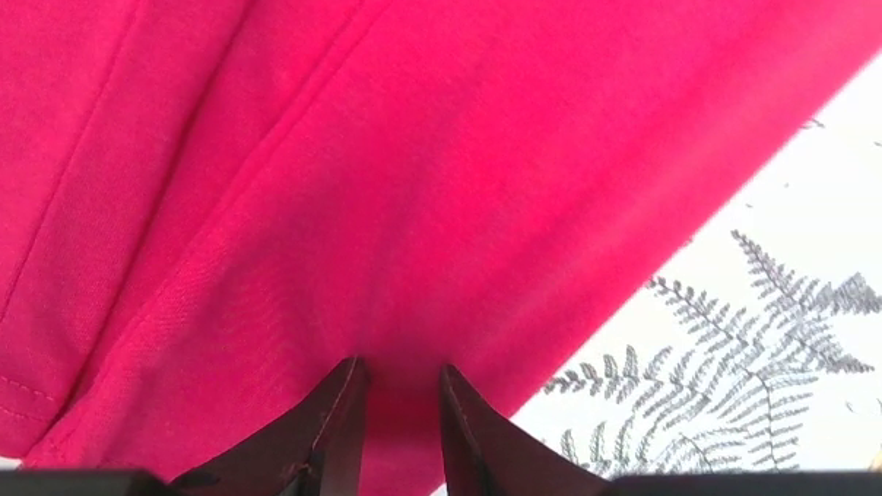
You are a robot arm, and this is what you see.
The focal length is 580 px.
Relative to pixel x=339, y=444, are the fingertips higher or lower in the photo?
Higher.

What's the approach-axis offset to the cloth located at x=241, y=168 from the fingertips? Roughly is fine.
2 cm.

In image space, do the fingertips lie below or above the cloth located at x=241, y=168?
Below.

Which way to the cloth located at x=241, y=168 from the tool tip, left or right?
Left.

